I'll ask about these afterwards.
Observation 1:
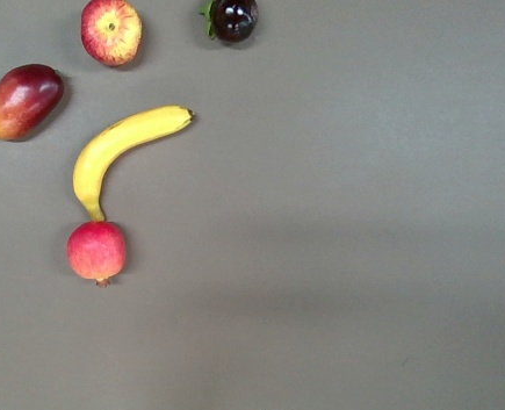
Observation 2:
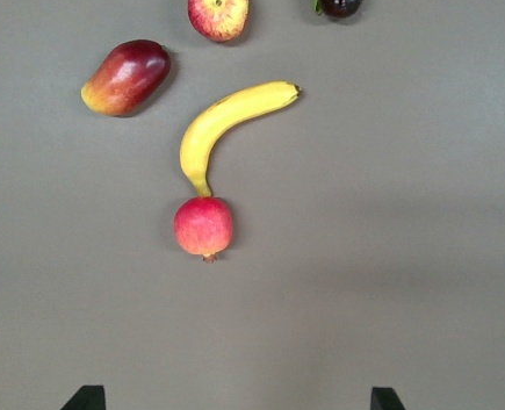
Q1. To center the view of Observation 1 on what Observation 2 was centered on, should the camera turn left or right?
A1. Left

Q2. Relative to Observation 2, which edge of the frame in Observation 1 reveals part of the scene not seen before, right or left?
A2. Right

